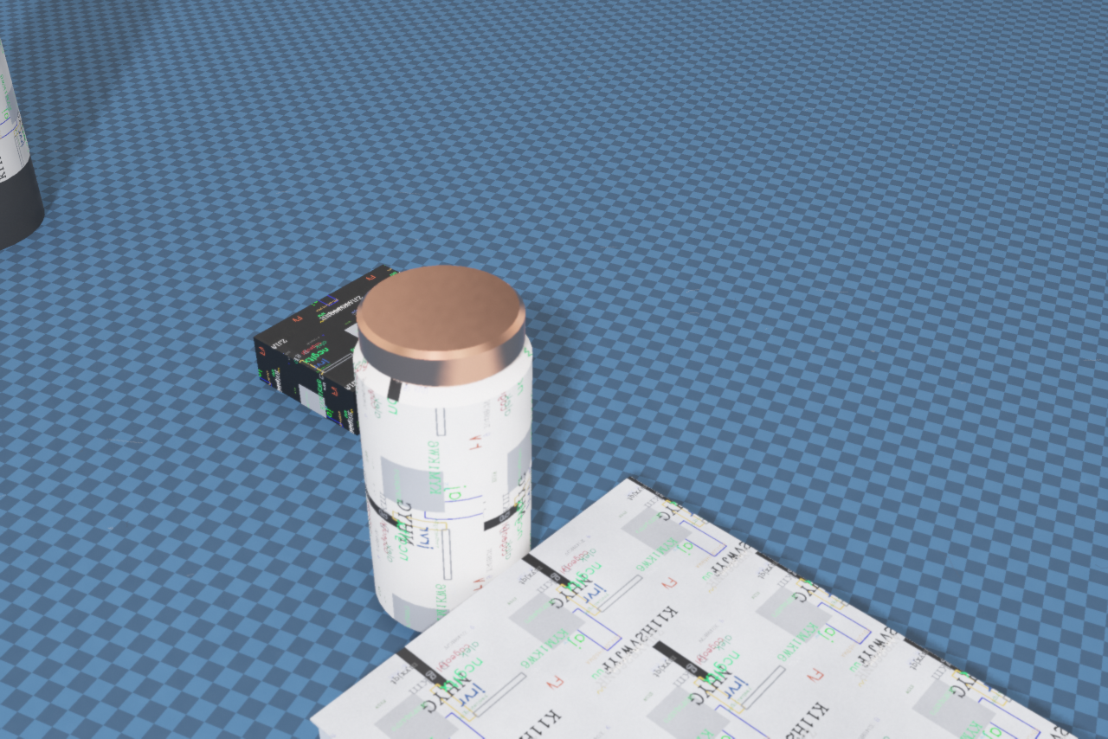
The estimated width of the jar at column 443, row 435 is 61 mm.
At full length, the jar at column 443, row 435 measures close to 128 mm.
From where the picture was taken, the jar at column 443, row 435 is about 418 mm away.
